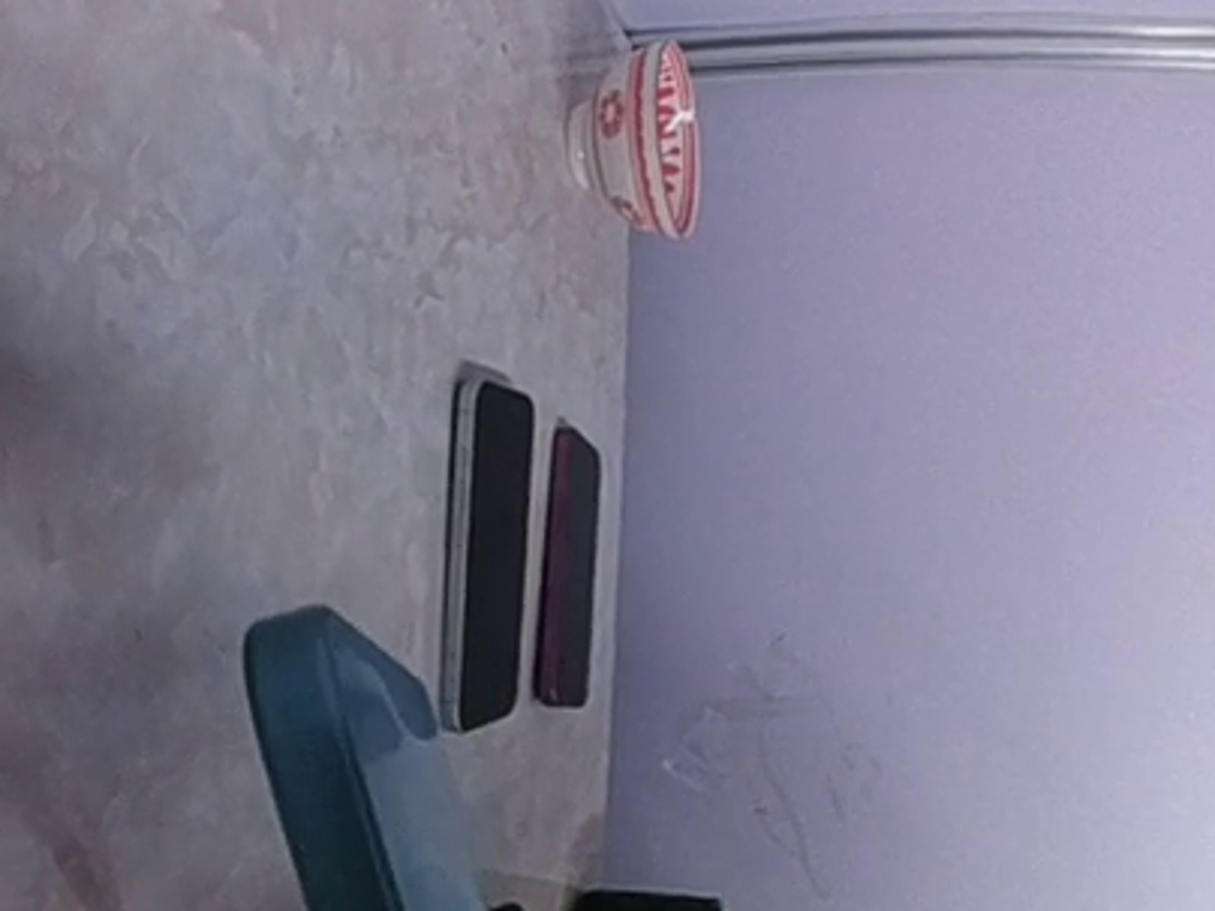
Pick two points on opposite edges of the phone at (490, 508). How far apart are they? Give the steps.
Real size ≈ 14.5 cm
Opposite edges: (480, 727), (497, 384)
Size in the image = √((497 - 480)² + (727 - 384)²) = 343 px
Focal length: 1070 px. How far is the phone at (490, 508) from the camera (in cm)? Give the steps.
Depth = focal length · real size / size in the image = 1070 · 14.5 / 343 = 45.2 cm
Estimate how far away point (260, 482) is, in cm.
30.0
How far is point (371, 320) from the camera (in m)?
0.363
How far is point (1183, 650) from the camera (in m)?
0.616
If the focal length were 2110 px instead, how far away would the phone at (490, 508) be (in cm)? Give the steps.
Depth = focal length · real size / size in the image = 2110 · 14.5 / 343 = 89.2 cm
